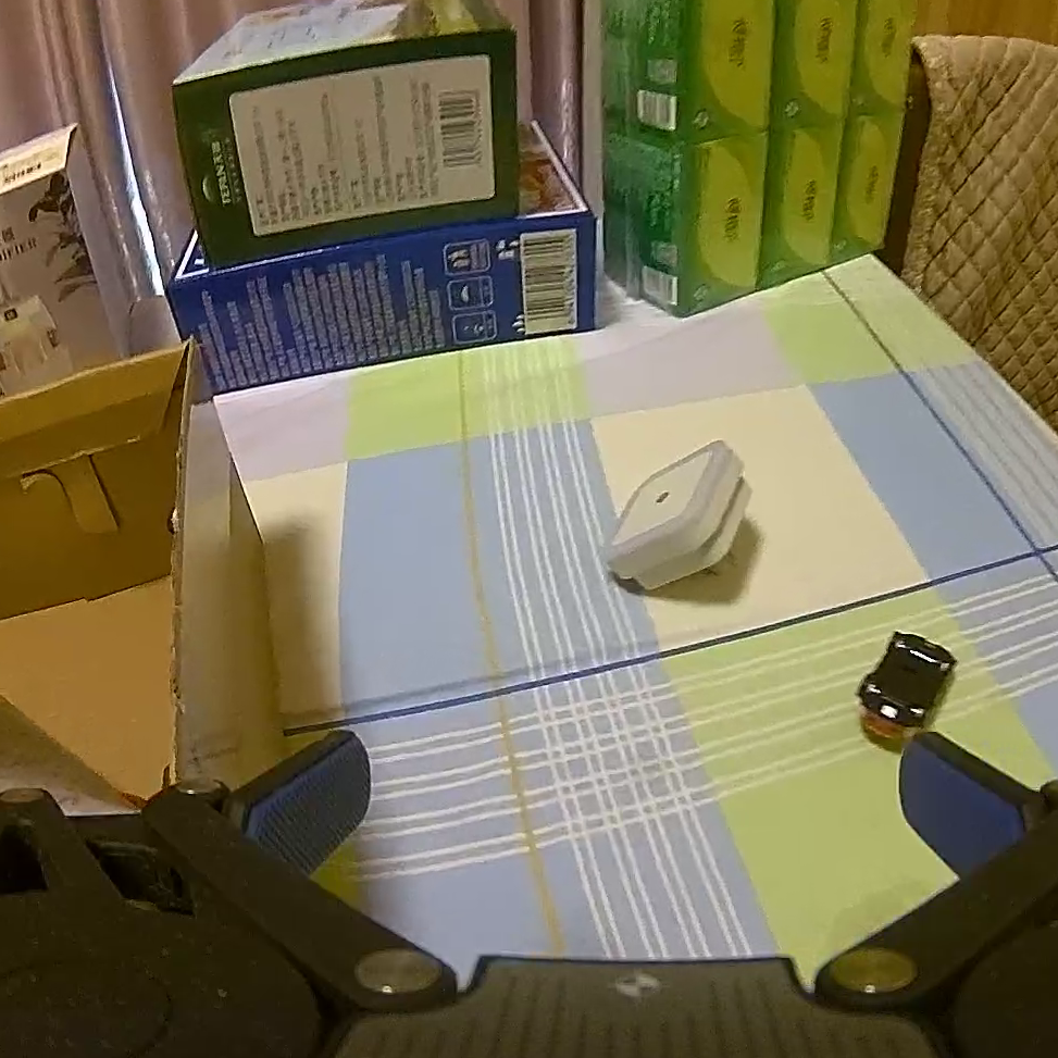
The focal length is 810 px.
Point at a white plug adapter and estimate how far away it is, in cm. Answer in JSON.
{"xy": [676, 526], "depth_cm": 34.8}
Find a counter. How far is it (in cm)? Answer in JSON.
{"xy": [526, 831], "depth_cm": 30.1}
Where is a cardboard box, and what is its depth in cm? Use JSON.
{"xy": [59, 550], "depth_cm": 33.7}
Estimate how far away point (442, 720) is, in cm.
33.6
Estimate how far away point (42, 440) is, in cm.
29.6
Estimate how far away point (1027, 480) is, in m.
0.458
